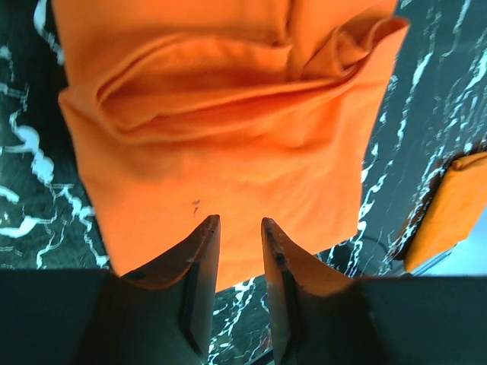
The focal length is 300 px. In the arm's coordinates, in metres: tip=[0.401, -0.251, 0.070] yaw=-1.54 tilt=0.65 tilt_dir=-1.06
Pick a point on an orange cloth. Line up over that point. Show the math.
Orange cloth: pixel (230, 109)
Where the gripper would land: (202, 185)
Offset right in the image ≈ 0.016 m
Offset up in the image ≈ 0.046 m
Image right, in the arm's axes = (cos(yaw), sin(yaw)) = (cos(-1.54), sin(-1.54)) = (0.031, -1.000)
Image up, in the arm's axes = (-sin(yaw), cos(yaw)) = (1.000, 0.031)
Move = offset right · image right + offset up · image up = 0.016 · (0.031, -1.000) + 0.046 · (1.000, 0.031) = (0.046, -0.015) m
Goal = tip + move = (0.401, -0.251) + (0.046, -0.015) = (0.447, -0.266) m
Distance to move = √(0.046² + (-0.015)²) = 0.048 m
Lined up to begin with (within 0.02 m)? 0.048 ≥ 0.02, so no
